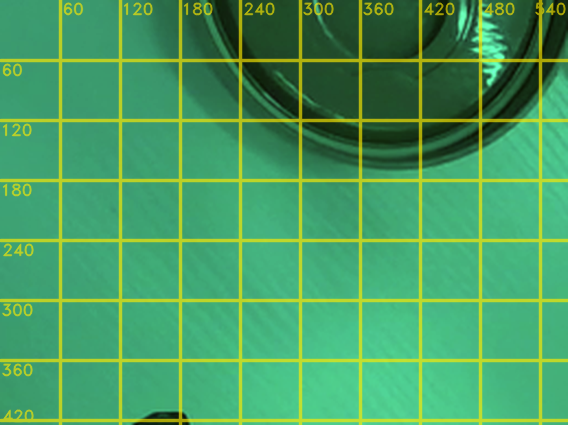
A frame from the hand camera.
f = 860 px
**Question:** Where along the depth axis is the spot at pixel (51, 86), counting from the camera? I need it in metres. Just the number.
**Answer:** 0.252

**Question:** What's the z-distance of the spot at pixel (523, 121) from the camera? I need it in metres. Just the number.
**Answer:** 0.271

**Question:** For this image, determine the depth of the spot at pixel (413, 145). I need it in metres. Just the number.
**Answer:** 0.259

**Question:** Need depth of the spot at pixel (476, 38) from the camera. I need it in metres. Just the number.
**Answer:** 0.259

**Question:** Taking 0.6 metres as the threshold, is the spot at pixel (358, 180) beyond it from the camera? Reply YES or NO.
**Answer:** NO

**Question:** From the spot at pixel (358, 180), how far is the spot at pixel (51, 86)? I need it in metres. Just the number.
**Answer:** 0.089

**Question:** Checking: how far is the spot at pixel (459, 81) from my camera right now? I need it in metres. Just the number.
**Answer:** 0.259

